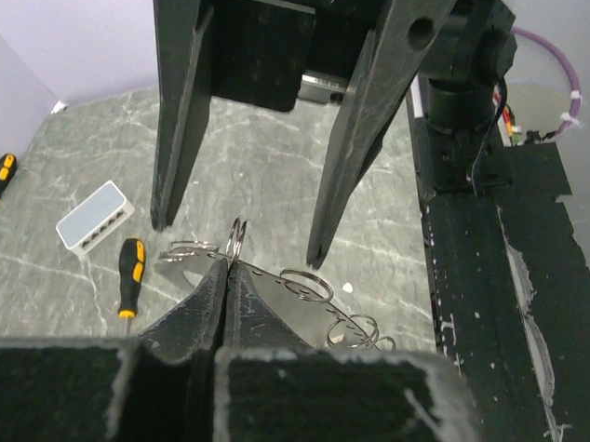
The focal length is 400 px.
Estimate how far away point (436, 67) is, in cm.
35.6
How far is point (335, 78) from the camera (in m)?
0.172
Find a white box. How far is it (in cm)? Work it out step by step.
Location: (105, 209)
Edge pixels: (64, 244), (123, 195)
Span in the image = sqrt((123 - 64)^2 + (244 - 195)^2) = 77 px
Actual span: about 10.3 cm
Distance from the camera = focal length * actual span / span in the image = 400 * 10.3 / 77 = 53.5 cm
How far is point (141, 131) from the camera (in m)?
0.678
